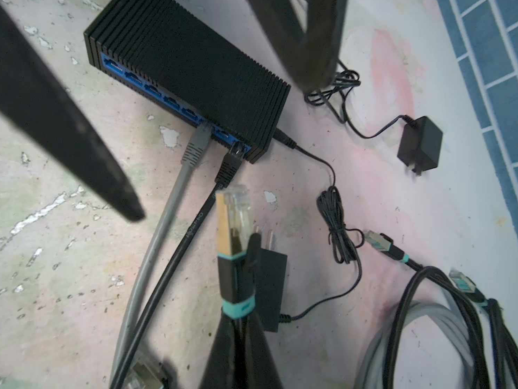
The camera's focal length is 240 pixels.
plug (x, y):
column 233, row 224
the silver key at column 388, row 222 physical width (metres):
not in view
black ribbed switch visible:
yes
